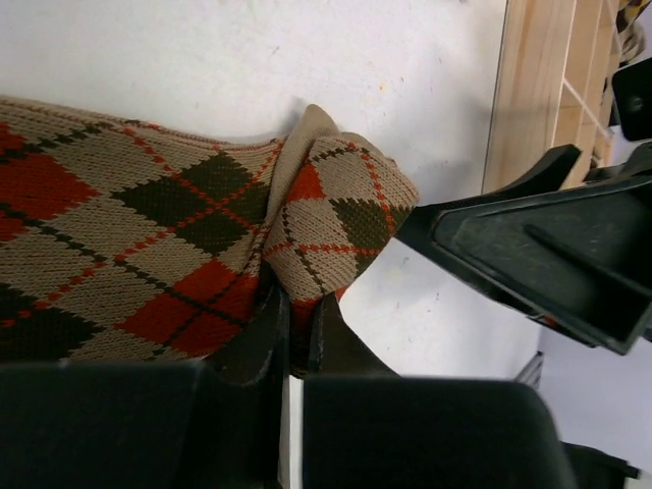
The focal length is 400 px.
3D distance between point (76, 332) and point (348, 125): 14.2 cm.
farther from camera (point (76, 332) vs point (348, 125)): Point (348, 125).
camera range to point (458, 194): 31.3 cm.
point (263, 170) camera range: 14.4 cm.
